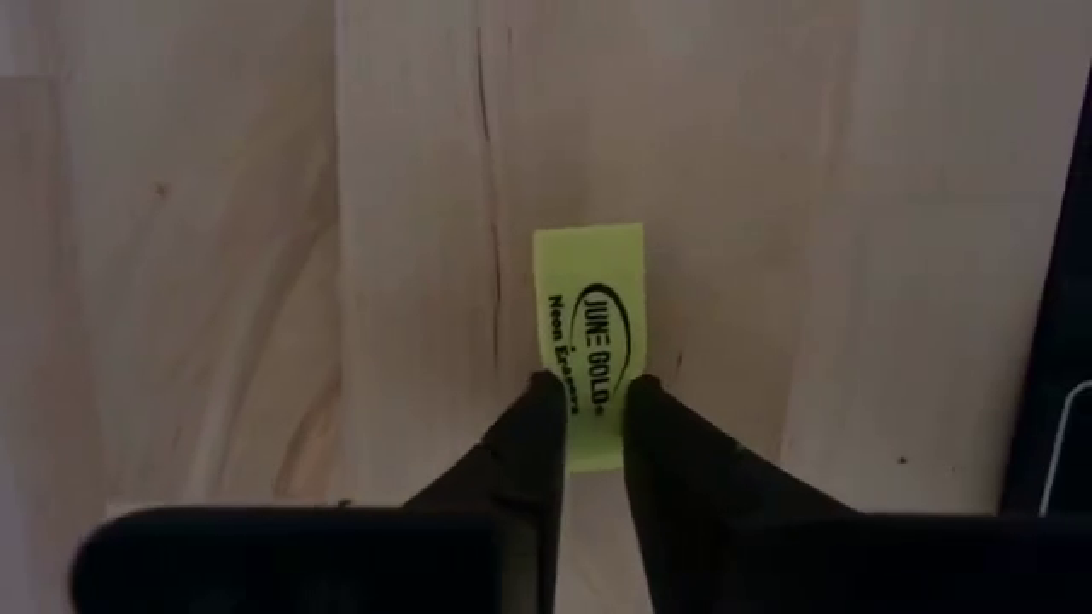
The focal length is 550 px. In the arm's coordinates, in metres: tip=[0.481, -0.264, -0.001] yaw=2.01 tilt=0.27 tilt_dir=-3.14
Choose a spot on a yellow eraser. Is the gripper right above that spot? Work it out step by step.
Yellow eraser: pixel (591, 343)
Going straight down, the gripper lands at: (600, 408)
Gap right in the picture ≈ -0.003 m
Gap up in the picture ≈ 0.014 m
Picture right, in the arm's axes = (cos(yaw), sin(yaw)) = (cos(2.01), sin(2.01)) = (-0.425, 0.905)
Picture up, in the arm's axes = (-sin(yaw), cos(yaw)) = (-0.905, -0.425)
Move = gap right * picture right + gap up * picture up = -0.003 * (-0.425, 0.905) + 0.014 * (-0.905, -0.425) = (-0.011, -0.009) m
New position = tip + move = (0.481, -0.264) + (-0.011, -0.009) = (0.470, -0.273) m
Length of the move = sqrt((-0.011)^2 + (-0.009)^2) = 0.014 m
Lined up (within 0.02 m)? 0.014 < 0.02, so yes
